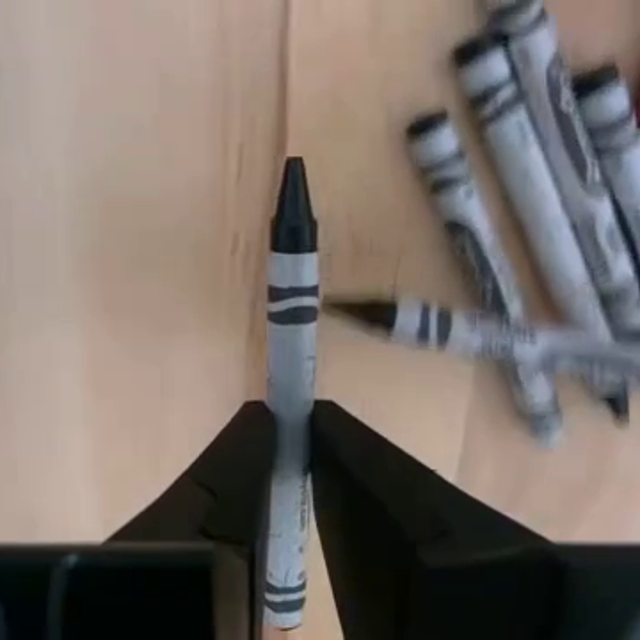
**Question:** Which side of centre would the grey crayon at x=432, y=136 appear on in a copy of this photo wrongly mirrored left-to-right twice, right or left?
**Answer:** right

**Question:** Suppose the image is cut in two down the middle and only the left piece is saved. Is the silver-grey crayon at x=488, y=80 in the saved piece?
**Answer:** no

